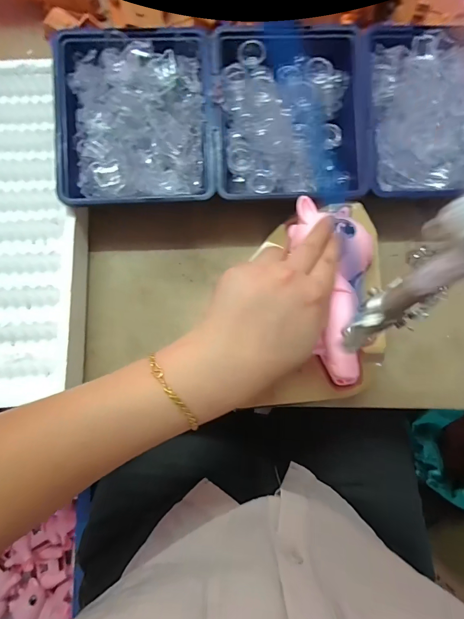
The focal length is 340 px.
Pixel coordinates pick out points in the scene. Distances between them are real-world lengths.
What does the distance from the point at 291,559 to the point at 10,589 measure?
102.5 cm

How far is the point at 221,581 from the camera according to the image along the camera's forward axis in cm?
20.0

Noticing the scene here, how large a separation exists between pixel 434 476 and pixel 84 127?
0.810 metres

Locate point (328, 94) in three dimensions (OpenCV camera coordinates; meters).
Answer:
(0.096, -0.213, 0.337)

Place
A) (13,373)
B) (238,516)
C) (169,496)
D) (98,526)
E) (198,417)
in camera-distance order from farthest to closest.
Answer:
(98,526) > (169,496) > (13,373) > (238,516) > (198,417)

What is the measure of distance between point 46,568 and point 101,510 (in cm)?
69.8

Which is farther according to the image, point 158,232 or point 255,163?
point 158,232

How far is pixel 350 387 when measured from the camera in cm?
30.6

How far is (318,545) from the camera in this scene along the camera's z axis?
0.235 metres

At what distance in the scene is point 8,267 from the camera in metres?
0.328

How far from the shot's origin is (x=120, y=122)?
0.324 metres

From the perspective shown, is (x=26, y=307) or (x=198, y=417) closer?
(x=198, y=417)

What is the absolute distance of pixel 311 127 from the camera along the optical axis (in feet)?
1.092

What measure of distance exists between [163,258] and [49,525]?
86.1 centimetres

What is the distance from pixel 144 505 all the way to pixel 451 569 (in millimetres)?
642

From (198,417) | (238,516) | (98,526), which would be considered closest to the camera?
(198,417)

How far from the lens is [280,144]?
0.328 meters

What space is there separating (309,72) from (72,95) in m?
0.225

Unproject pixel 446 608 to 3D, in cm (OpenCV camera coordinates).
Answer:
(11.9, 16.5, 18.8)

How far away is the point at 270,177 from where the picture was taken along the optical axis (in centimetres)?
33.0

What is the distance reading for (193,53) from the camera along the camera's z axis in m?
0.322

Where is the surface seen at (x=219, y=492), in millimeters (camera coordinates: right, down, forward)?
(-12, 177, 328)

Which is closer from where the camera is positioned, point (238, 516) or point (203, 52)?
point (238, 516)
